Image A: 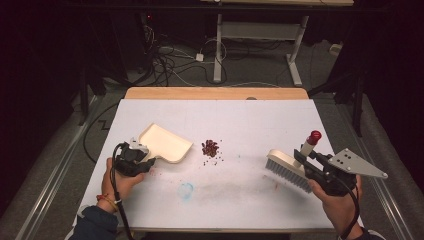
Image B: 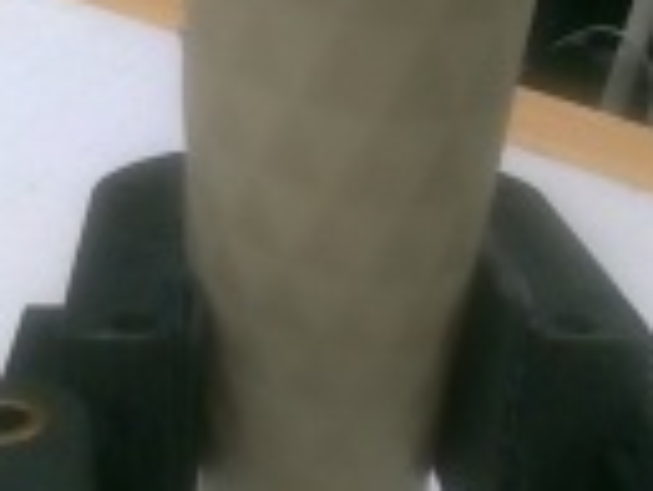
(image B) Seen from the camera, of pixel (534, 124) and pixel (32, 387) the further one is pixel (534, 124).
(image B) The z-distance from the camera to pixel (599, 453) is 8.0 cm.
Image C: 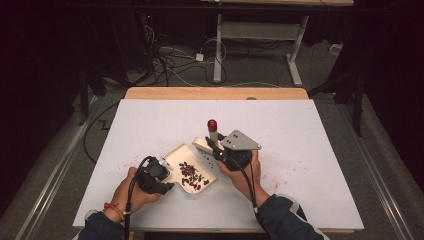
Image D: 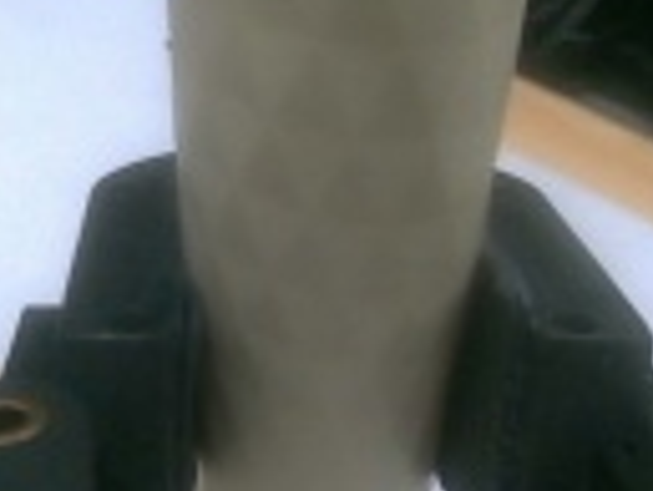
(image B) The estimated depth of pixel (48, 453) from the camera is 6.7 cm.
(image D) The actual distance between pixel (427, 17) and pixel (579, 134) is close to 43.4 cm.
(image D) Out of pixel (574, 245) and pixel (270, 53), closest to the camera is pixel (270, 53).
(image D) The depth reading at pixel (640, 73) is 196.4 cm.
